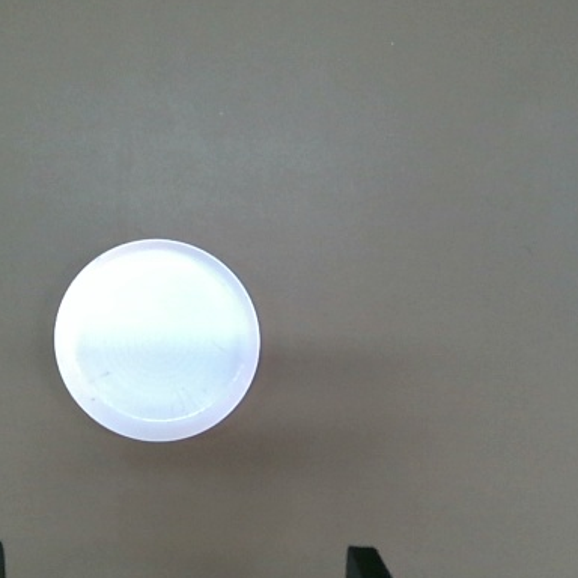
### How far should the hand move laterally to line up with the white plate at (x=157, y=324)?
Left by 4.2 centimetres

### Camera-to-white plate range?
~53.0 centimetres

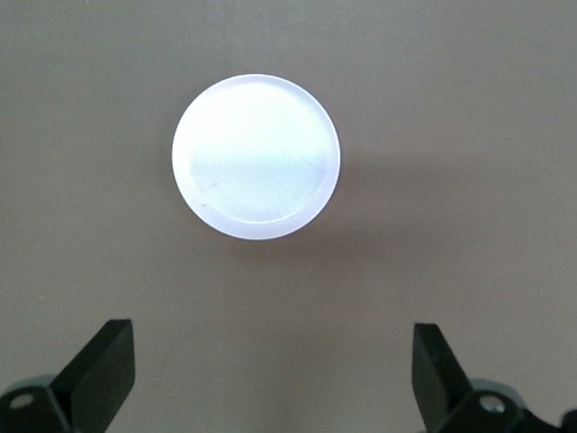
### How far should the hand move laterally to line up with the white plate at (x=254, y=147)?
Left by 4.6 centimetres

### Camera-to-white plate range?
~53.2 centimetres

